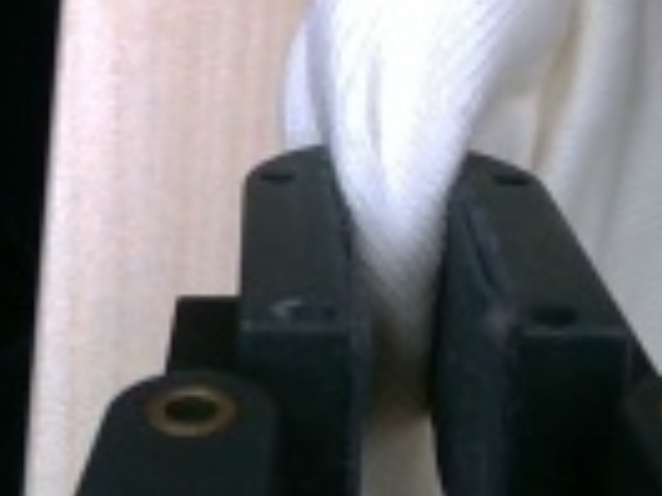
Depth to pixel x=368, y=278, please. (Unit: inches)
Maybe 3.8 inches.
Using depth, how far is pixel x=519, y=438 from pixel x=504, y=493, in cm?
~0.4 centimetres
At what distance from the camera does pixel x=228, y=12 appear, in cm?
It's roughly 16.4 centimetres from the lens.
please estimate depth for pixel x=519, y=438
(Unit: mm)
Maybe 75 millimetres.
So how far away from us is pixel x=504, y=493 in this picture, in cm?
It's 7.6 centimetres away.
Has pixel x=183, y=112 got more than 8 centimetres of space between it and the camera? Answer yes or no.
Yes.
